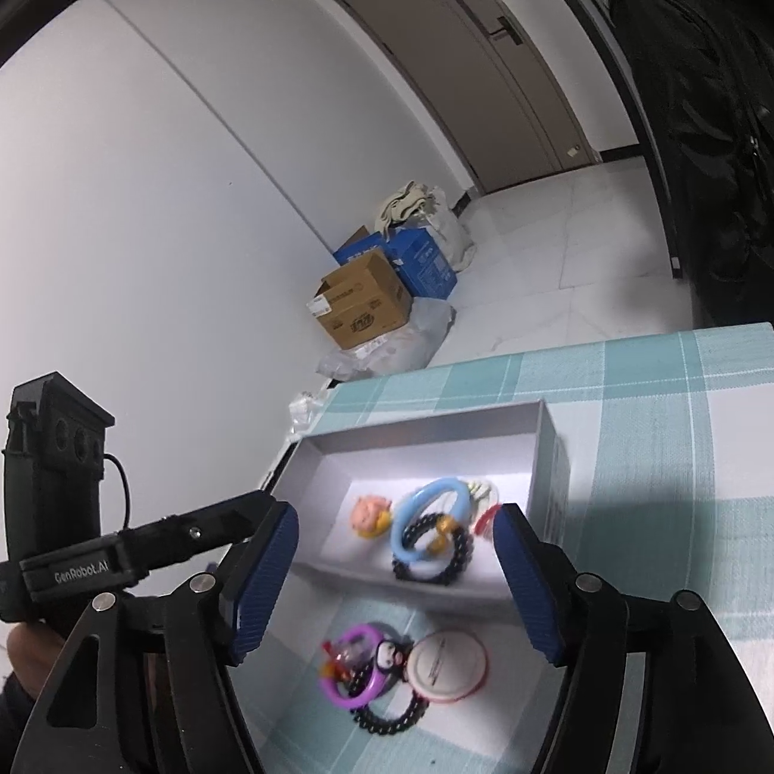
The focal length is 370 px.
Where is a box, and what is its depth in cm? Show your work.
Position in the image: (362, 299)
Edges: (323, 327), (398, 278)
Size in the image = sqrt((398 - 323)^2 + (327 - 278)^2) = 90 px
Physical size: about 29.3 cm
Depth = focal length * physical size / size in the image = 370 * 29.3 / 90 = 120.5 cm
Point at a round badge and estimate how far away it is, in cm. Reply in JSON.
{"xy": [448, 662], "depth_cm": 15.8}
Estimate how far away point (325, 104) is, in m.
1.257
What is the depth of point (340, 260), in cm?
131.2
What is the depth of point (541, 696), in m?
0.123
